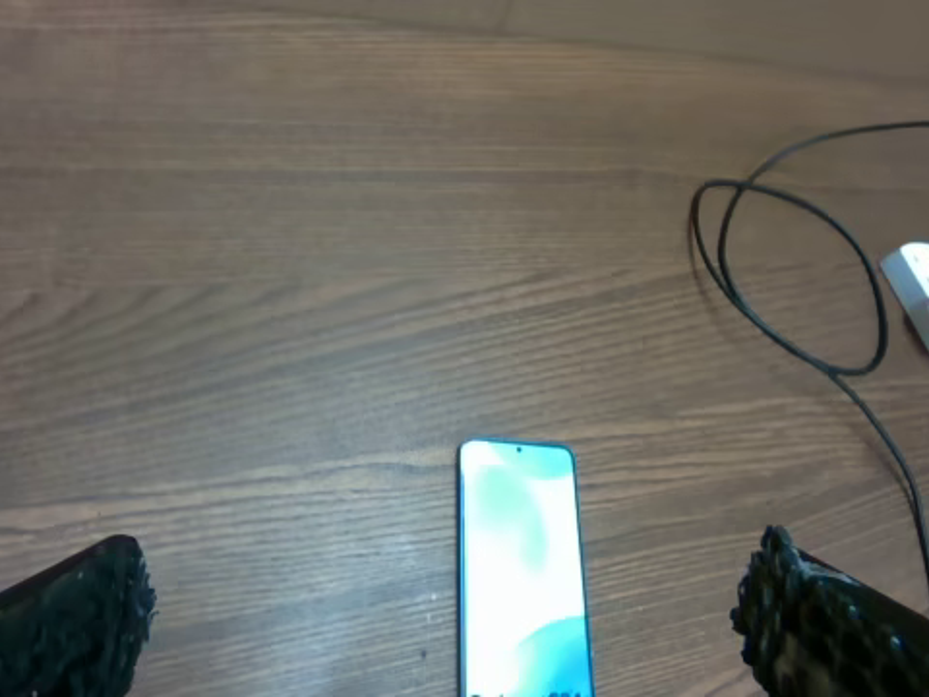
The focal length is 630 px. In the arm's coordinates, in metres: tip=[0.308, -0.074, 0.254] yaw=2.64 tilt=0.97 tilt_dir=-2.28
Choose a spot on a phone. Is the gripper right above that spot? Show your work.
Phone: pixel (527, 659)
Going straight down, the gripper lands at: (300, 644)
Error right in the picture ≈ 0.121 m
Error up in the picture ≈ -0.006 m
Picture right, in the arm's axes = (cos(yaw), sin(yaw)) = (cos(2.64), sin(2.64)) = (-0.877, 0.481)
Picture up, in the arm's axes = (-sin(yaw), cos(yaw)) = (-0.481, -0.877)
Move = error right × picture right + error up × picture up = 0.121 × (-0.877, 0.481) + (-0.006) × (-0.481, -0.877) = (-0.103, 0.063) m
New position = tip + move = (0.308, -0.074) + (-0.103, 0.063) = (0.205, -0.011) m
Length of the move = √((-0.103)² + 0.063²) = 0.121 m
Lined up (within 0.02 m)? 0.121 ≥ 0.02, so no
